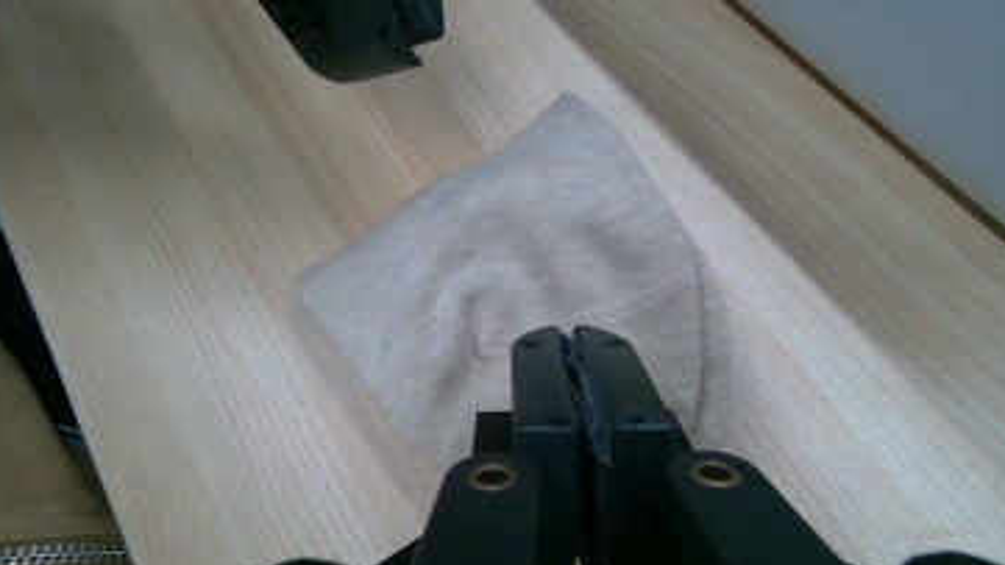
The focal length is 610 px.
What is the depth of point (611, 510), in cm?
6.6
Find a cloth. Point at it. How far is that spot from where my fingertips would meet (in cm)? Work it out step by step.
Where the fingertips would meet: at (562, 369), depth ≈ 11.2 cm
Cloth: at (541, 243), depth ≈ 12.6 cm
Ahead = object depth - fingertip depth = 12.6 - 11.2 = 1.4 cm
Right of the fingertips ≈ -0.3 cm
Down from the fingertips ≈ -2.5 cm
Total distance = sqrt(ahead^2 + right^2 + down^2) = sqrt(1.4^2 + (-0.3)^2 + (-2.5)^2) = 2.9 cm
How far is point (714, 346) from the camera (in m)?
0.149
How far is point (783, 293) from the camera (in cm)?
15.3
